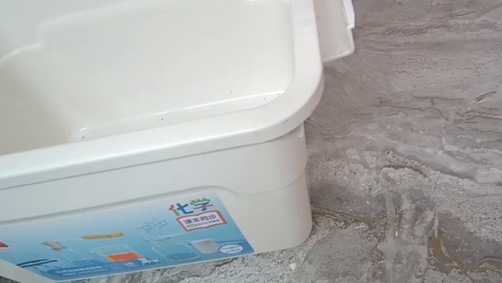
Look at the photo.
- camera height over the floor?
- 28.5 cm
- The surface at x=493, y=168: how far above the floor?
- 0.0 cm
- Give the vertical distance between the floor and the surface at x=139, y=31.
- 9.7 cm
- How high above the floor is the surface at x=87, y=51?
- 8.9 cm
